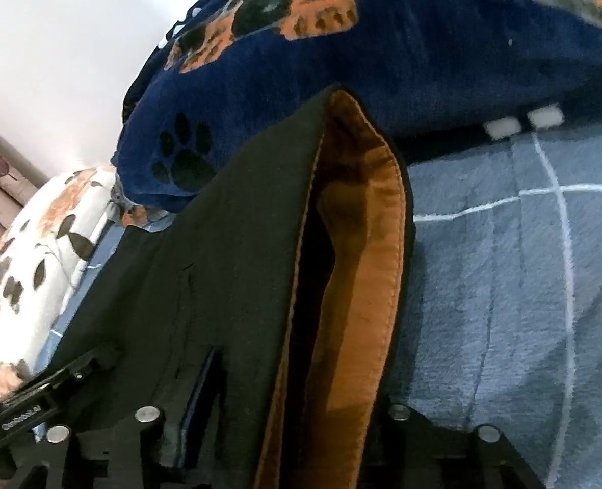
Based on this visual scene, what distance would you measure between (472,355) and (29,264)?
0.645 m

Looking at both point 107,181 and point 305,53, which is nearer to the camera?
point 305,53

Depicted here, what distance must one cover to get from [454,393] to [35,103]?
832 millimetres

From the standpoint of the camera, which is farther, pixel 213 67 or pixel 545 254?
pixel 213 67

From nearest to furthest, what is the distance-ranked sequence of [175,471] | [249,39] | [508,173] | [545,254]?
[175,471], [545,254], [508,173], [249,39]

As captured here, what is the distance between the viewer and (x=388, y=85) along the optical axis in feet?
0.515

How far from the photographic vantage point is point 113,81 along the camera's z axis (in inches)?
16.37

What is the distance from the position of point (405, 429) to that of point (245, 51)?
0.226 metres

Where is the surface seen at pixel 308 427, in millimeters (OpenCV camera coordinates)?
(3, 55, 84)

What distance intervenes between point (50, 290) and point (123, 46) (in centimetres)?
41.2

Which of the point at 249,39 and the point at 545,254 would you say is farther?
the point at 249,39

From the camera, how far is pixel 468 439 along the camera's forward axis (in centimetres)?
6.6

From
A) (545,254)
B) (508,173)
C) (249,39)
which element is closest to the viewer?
(545,254)

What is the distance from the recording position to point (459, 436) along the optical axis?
67 millimetres

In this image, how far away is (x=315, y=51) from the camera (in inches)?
6.39

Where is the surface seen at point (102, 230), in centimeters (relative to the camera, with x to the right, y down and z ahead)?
(-34.0, -3.1, 46.6)

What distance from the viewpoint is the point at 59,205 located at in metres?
0.486

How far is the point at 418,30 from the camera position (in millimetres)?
131

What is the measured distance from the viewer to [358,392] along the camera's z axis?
0.262 feet

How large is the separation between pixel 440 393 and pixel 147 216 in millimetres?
364

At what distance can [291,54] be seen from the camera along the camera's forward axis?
0.170 m

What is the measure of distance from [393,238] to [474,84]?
0.385 feet

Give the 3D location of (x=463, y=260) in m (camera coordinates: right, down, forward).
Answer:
(0.070, 0.005, 0.122)
